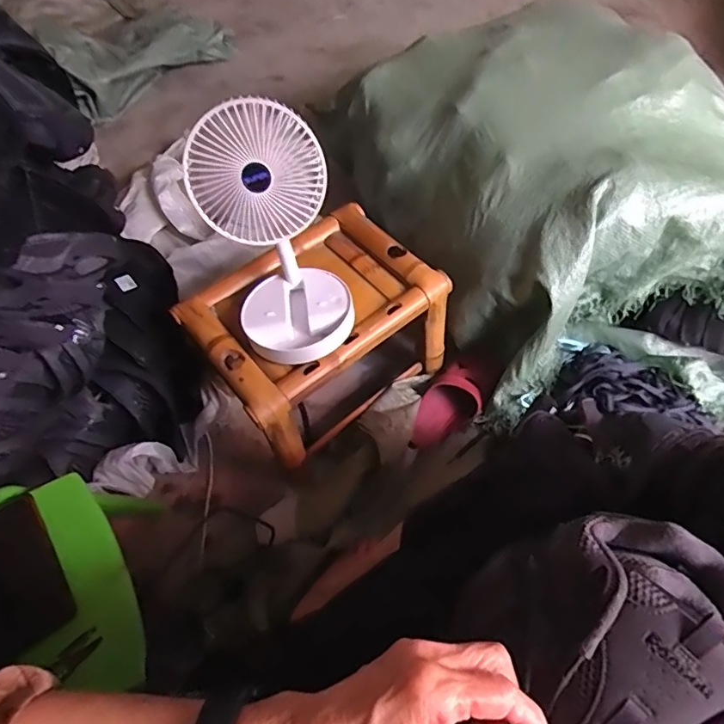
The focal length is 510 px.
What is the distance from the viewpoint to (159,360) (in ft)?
2.772

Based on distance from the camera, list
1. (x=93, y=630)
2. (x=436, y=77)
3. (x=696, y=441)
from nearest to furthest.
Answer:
(x=696, y=441) → (x=93, y=630) → (x=436, y=77)

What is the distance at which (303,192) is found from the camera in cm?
64.6

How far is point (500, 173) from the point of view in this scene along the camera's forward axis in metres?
0.813

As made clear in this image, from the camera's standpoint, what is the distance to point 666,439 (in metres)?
0.461

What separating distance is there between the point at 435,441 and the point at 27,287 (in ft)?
2.122

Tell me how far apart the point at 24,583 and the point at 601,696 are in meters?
0.642

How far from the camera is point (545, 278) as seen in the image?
28.70 inches

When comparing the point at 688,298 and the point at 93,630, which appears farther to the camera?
the point at 688,298

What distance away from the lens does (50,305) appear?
688 mm

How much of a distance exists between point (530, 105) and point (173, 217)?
878 millimetres

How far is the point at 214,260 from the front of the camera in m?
1.166

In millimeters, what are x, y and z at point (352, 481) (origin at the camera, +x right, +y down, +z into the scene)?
(-16, 191, 817)

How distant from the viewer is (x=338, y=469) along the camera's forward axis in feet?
2.746

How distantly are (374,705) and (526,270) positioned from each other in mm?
635

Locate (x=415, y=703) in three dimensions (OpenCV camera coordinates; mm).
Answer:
(26, 164, 245)

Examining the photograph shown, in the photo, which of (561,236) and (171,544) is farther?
(171,544)

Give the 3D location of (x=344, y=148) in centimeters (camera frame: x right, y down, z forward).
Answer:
(-4.1, -50.0, 120.9)

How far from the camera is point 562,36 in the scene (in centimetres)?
90.9

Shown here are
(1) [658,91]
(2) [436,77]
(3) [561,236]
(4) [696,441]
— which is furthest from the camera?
(2) [436,77]

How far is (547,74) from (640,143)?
0.205 metres

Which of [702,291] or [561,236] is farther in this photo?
[702,291]

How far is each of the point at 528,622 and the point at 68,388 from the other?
768 mm
